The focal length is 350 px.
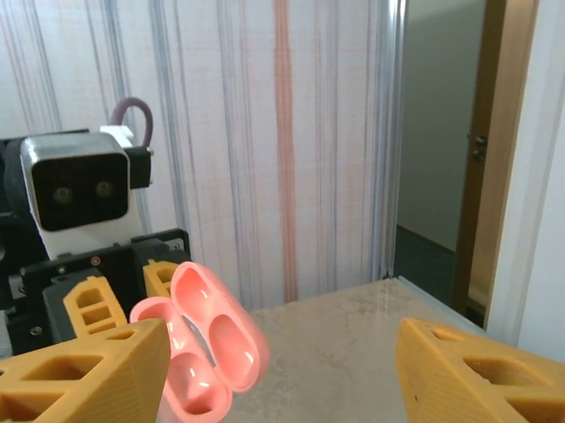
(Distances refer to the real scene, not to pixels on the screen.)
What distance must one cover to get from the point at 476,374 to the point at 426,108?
300.8 centimetres

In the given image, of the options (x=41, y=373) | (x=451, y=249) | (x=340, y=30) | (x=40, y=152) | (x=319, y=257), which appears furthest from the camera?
(x=451, y=249)

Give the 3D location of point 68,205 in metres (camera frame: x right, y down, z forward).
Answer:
(-0.101, -0.002, 0.164)

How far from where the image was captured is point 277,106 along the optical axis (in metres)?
0.708

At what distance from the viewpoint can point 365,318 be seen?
690mm

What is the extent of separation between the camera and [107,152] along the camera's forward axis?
6.46 inches

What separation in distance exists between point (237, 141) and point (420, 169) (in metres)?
2.574

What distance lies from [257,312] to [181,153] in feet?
1.175

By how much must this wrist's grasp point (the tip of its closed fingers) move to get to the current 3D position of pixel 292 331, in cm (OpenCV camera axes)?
(2.3, 20.0, 56.8)

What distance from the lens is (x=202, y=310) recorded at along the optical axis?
5.72 inches

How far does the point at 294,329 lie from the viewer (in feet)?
2.192

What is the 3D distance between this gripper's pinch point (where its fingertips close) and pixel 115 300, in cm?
10.0

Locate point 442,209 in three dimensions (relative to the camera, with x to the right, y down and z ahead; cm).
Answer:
(129.8, 0.0, 277.0)

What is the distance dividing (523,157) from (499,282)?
24.8cm

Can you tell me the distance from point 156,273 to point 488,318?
75.0cm

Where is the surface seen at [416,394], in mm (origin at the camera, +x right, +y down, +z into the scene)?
(32, 44, 82)

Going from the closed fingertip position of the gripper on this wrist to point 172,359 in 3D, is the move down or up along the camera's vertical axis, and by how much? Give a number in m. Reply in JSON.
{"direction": "down", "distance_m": 0.023}

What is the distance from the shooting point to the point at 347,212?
82.9cm

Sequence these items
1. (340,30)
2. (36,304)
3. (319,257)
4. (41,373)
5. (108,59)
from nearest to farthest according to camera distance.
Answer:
(41,373) < (36,304) < (108,59) < (340,30) < (319,257)

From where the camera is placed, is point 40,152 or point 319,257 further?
point 319,257

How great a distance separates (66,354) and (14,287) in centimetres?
13.8

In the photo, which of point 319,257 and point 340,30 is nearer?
point 340,30

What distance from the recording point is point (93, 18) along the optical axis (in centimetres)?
56.7

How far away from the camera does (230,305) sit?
5.26 inches

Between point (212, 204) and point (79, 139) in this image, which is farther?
point (212, 204)

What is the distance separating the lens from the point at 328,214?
81.4cm

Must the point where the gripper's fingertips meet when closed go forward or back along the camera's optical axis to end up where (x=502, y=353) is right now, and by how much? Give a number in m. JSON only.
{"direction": "back", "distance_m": 0.022}
